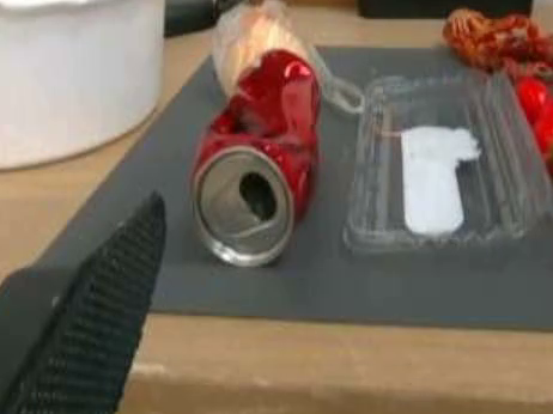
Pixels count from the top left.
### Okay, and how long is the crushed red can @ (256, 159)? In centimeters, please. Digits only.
13.3

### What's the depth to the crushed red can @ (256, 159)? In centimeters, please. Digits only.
29.2

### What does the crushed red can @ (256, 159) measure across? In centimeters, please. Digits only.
6.5

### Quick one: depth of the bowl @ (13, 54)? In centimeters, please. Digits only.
37.4

